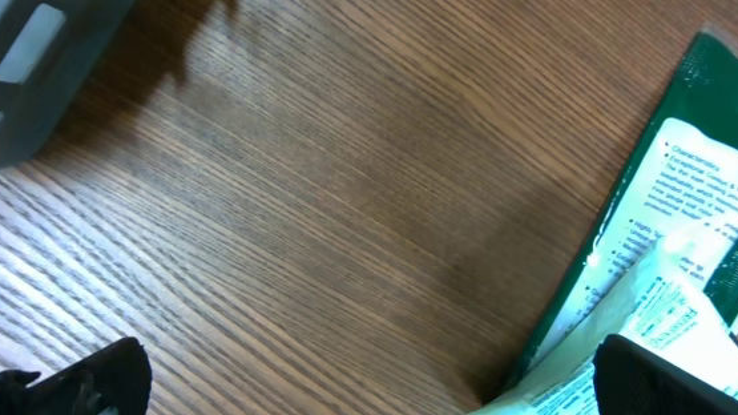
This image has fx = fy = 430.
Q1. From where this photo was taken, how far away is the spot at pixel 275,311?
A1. about 189 mm

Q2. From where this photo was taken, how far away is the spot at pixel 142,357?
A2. about 88 mm

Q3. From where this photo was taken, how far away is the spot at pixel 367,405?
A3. about 194 mm

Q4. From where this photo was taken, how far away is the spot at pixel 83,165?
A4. about 182 mm

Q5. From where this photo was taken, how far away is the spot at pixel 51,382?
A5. about 70 mm

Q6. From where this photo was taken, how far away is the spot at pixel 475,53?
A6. about 180 mm

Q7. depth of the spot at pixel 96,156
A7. about 182 mm

